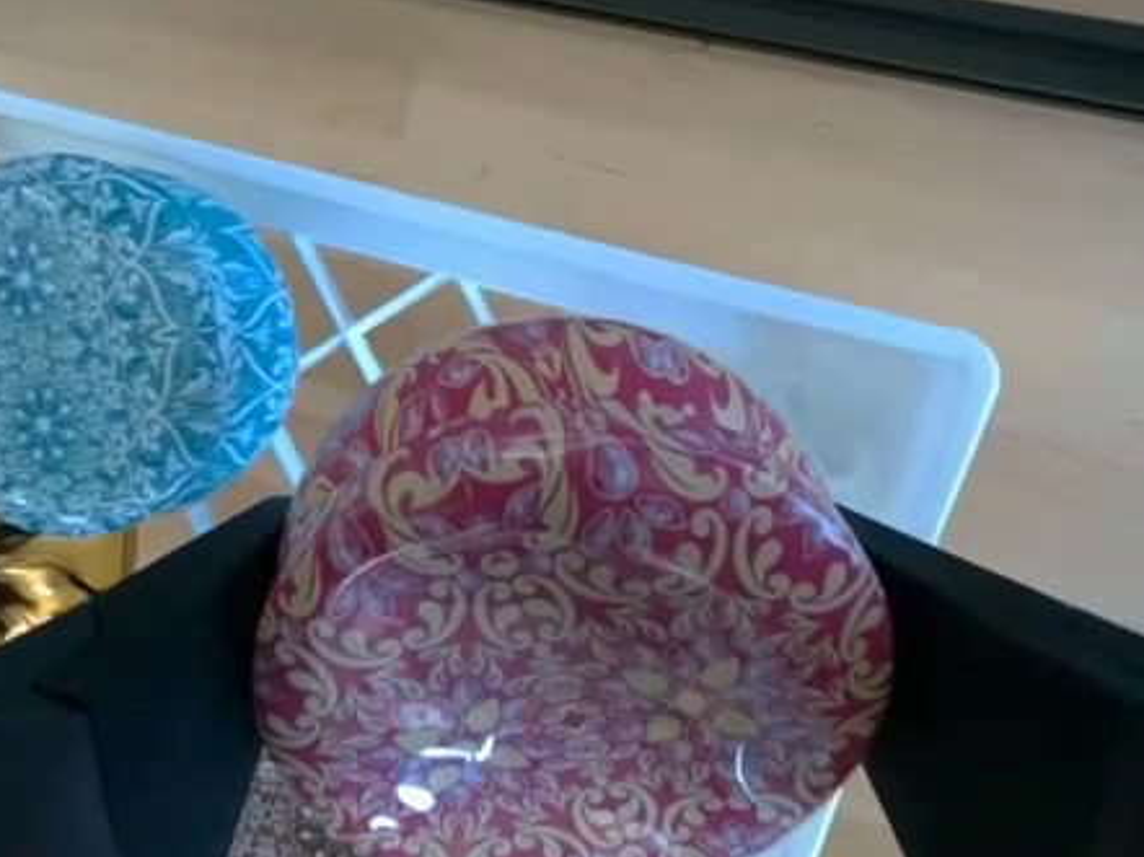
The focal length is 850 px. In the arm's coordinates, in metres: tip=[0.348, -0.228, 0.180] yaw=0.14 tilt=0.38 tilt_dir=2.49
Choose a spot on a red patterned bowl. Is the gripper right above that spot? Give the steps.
Red patterned bowl: at (575, 578)
Going straight down, the gripper lands at: (559, 541)
Error right in the picture ≈ 0.006 m
Error up in the picture ≈ 0.003 m
Picture right, in the arm's axes = (cos(yaw), sin(yaw)) = (cos(0.14), sin(0.14)) = (0.990, 0.140)
Picture up, in the arm's axes = (-sin(yaw), cos(yaw)) = (-0.140, 0.990)
Move = error right · picture right + error up · picture up = 0.006 · (0.990, 0.140) + 0.003 · (-0.140, 0.990) = (0.006, 0.004) m
New position = tip + move = (0.348, -0.228) + (0.006, 0.004) = (0.354, -0.224) m
Length of the move = √(0.006² + 0.004²) = 0.007 m
Lined up (within 0.02 m)? 0.007 < 0.02, so yes
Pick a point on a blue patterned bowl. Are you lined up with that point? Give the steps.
Blue patterned bowl: at (99, 345)
Going straight down, the gripper lands at: (559, 541)
Error right in the picture ≈ -0.072 m
Error up in the picture ≈ 0.024 m
Picture right, in the arm's axes = (cos(yaw), sin(yaw)) = (cos(0.14), sin(0.14)) = (0.990, 0.140)
Picture up, in the arm's axes = (-sin(yaw), cos(yaw)) = (-0.140, 0.990)
Move = error right · picture right + error up · picture up = -0.072 · (0.990, 0.140) + 0.024 · (-0.140, 0.990) = (-0.075, 0.014) m
New position = tip + move = (0.348, -0.228) + (-0.075, 0.014) = (0.273, -0.214) m
Length of the move = √((-0.075)² + 0.014²) = 0.076 m
Lined up (within 0.02 m)? 0.076 ≥ 0.02, so no
